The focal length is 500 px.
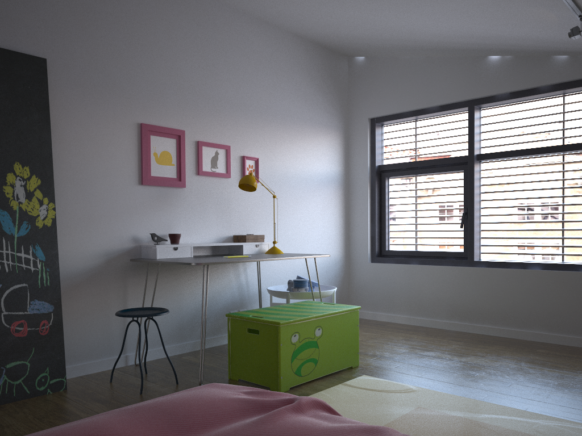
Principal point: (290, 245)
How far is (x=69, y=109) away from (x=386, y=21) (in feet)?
7.96

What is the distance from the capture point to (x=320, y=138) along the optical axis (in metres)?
5.11

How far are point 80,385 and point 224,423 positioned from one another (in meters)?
2.17

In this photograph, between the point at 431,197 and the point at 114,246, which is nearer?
the point at 114,246

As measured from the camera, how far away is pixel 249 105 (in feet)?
14.4

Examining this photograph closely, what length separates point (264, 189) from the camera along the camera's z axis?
4532 mm

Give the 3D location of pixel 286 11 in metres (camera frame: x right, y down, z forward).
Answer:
(-0.03, -1.90, 4.08)

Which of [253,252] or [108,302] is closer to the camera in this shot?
[108,302]

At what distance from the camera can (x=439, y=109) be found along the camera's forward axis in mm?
4810

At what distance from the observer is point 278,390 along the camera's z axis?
2.90 metres

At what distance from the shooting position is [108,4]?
342 centimetres

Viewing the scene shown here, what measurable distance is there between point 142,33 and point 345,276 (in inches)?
122

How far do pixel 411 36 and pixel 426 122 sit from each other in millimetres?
1035

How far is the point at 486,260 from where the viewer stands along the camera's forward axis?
4.58 meters

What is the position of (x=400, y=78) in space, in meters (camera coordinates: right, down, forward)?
(1.09, -1.67, 5.02)

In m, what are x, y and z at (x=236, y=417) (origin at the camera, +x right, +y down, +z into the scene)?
(-0.14, 0.45, 1.31)

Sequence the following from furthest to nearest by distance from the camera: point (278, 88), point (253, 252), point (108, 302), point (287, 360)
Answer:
point (278, 88) > point (253, 252) > point (108, 302) > point (287, 360)

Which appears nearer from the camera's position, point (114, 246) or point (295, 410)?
point (295, 410)

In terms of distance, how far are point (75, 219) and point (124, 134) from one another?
2.29 feet

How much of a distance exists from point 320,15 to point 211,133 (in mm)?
1286

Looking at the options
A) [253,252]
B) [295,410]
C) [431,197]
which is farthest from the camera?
[431,197]

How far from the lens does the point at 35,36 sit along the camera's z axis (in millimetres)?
3073

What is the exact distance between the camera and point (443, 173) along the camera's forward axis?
16.2 feet
